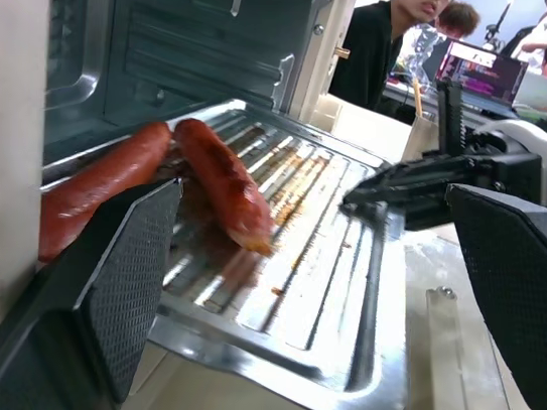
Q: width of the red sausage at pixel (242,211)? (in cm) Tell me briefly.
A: Maybe 2.4 cm.
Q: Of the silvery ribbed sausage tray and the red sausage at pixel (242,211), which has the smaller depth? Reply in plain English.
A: The silvery ribbed sausage tray, by the look of it.
